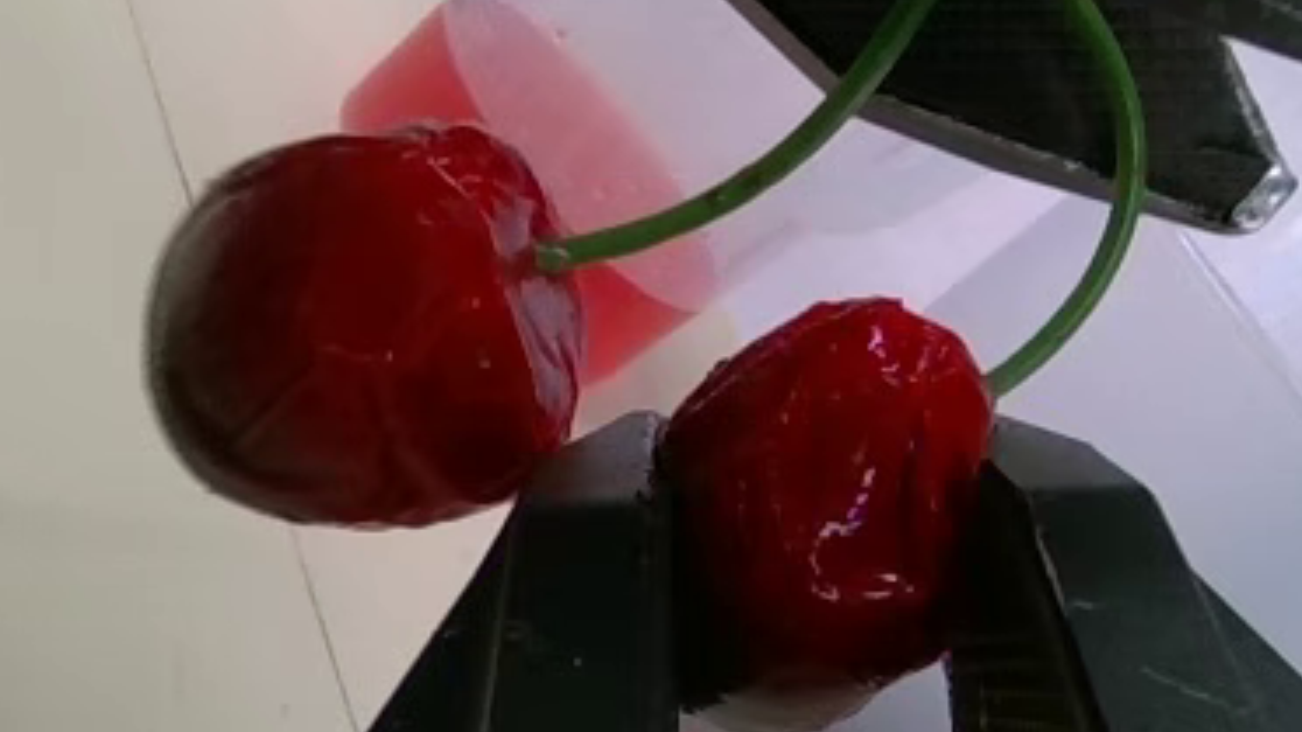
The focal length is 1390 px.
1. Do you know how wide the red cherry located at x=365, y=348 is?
about 0.028m
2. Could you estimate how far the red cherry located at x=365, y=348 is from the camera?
about 0.084m
